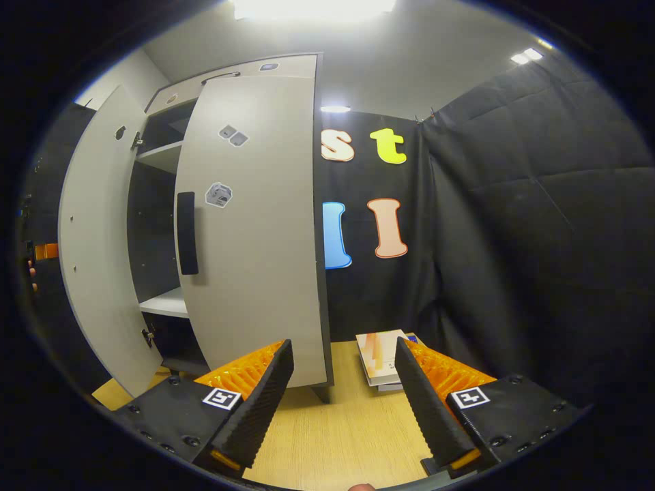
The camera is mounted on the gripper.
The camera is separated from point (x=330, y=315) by 36.5 inches.
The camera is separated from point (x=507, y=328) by 22.2 inches.
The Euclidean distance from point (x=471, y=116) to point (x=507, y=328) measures 42.4 inches.
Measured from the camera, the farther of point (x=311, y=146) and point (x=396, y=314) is point (x=396, y=314).
